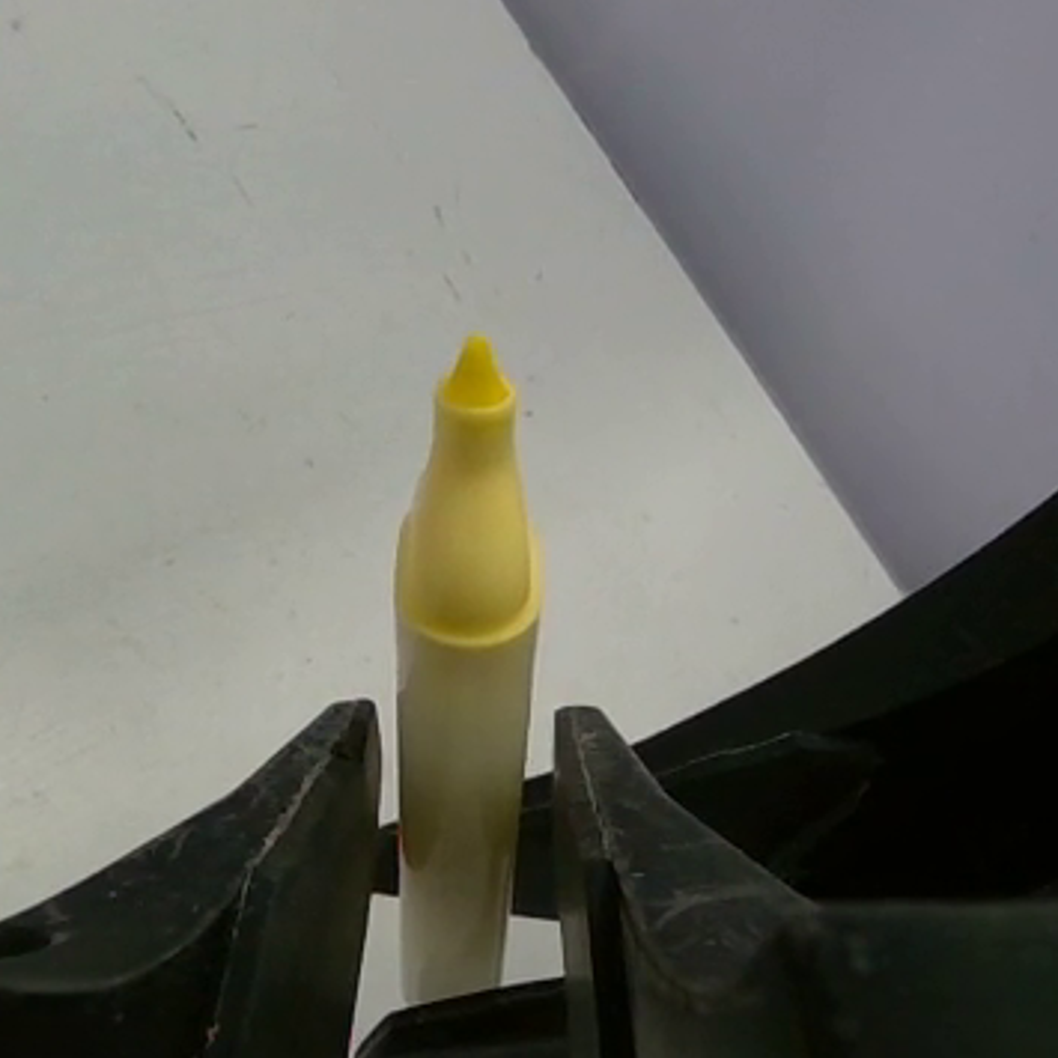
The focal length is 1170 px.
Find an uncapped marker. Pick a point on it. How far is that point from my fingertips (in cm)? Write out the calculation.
Where the fingertips would meet: pixel (463, 730), depth: about 14.9 cm
Uncapped marker: pixel (463, 555), depth: about 10.7 cm
Ahead = object depth - fingertip depth = 10.7 - 14.9 = -4.2 cm
Right of the fingertips: about 0.2 cm
Down from the fingertips: about -2.1 cm
Total distance = sqrt(ahead^2 + right^2 + down^2) = sqrt((-4.2)^2 + 0.2^2 + (-2.1)^2) = 4.7 cm
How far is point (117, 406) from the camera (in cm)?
40.1
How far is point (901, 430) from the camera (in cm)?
69.1
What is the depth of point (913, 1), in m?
0.606
